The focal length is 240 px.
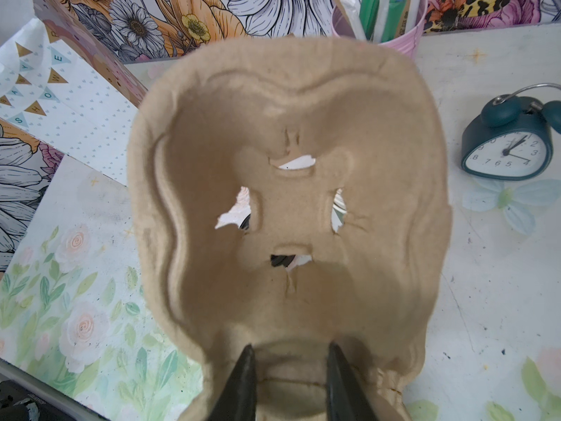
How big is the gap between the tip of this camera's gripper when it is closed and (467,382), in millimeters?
296

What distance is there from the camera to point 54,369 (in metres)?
0.435

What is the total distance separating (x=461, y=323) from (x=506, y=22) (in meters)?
0.486

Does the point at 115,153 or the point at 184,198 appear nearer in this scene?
the point at 184,198

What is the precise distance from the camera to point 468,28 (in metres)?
0.429

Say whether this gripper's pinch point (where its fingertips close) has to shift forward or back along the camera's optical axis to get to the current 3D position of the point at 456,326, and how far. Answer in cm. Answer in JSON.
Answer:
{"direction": "forward", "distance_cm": 18.0}

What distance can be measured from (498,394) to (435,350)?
0.069 m

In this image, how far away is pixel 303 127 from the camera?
0.279 feet

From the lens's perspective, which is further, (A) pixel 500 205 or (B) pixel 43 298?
(B) pixel 43 298

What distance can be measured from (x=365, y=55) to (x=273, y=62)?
1.10 inches

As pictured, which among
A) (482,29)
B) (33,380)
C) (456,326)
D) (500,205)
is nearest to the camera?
(456,326)

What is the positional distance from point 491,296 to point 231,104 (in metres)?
0.360

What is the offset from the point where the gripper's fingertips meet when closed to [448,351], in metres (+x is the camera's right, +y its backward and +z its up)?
(0.200, -0.174, -0.104)

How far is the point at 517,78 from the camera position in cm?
35.3

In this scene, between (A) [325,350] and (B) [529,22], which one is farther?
(B) [529,22]

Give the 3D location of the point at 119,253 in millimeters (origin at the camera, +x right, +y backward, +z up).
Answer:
(-315, -479, -81)

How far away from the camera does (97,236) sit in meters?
0.514

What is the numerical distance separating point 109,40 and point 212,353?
89.3 cm

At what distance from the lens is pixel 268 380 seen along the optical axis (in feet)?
0.285

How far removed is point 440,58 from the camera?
40.5cm

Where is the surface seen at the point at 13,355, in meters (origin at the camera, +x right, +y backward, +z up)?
(-0.523, -0.476, -0.267)

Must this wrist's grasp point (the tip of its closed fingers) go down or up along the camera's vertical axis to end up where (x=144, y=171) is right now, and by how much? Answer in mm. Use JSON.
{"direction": "up", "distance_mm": 67}

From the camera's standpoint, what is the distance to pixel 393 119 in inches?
3.12

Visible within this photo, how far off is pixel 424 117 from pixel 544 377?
350 mm

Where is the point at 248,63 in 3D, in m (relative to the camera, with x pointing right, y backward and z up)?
(-0.009, -0.072, 0.040)

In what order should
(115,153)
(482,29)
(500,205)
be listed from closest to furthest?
1. (500,205)
2. (115,153)
3. (482,29)

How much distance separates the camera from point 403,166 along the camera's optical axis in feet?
0.272
